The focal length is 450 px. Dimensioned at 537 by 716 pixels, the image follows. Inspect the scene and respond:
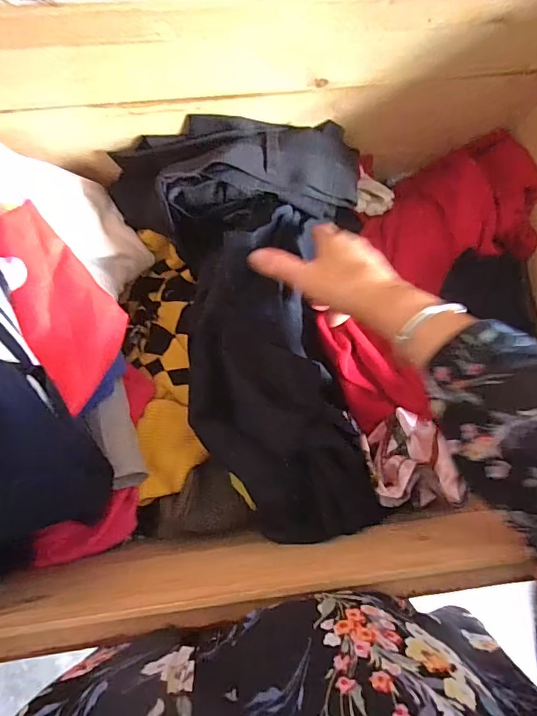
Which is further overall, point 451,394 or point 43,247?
point 43,247

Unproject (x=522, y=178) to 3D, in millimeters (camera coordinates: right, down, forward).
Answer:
(284, -200, 505)

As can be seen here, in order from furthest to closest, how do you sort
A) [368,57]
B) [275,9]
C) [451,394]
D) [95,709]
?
[368,57]
[275,9]
[451,394]
[95,709]

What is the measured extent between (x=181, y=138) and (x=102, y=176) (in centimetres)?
12.4

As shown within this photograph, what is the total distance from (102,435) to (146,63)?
33.8 cm

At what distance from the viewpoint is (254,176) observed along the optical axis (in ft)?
1.532

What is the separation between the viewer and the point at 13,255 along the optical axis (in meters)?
0.382

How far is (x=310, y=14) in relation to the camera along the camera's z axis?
14.74 inches

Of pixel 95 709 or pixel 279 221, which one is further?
pixel 279 221

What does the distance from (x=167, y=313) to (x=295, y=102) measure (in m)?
0.272

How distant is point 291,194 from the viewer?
0.484 metres

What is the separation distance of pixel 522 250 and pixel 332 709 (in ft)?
1.671

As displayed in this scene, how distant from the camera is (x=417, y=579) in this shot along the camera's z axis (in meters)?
0.304

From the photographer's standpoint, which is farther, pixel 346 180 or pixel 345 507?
pixel 346 180

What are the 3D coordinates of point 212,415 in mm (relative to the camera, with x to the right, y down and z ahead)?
(-55, 56, 443)

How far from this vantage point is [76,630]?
11.29 inches

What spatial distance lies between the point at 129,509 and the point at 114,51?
41.6 centimetres

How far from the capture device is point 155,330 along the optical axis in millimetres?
553

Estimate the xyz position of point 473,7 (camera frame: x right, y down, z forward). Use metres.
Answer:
(0.166, -0.284, 0.370)

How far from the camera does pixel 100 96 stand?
1.404 ft

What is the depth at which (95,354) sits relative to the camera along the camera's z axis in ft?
1.348

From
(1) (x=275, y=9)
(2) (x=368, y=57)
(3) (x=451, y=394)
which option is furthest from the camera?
(2) (x=368, y=57)

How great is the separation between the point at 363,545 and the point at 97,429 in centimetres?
27.2
